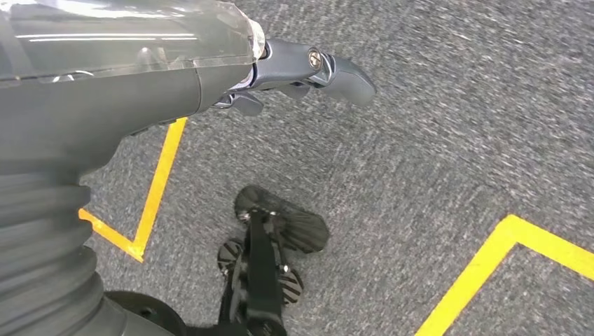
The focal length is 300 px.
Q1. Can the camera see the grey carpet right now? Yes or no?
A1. yes

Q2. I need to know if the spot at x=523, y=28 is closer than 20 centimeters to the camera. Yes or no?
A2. no

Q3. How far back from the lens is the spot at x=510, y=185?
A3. roughly 36.4 centimeters

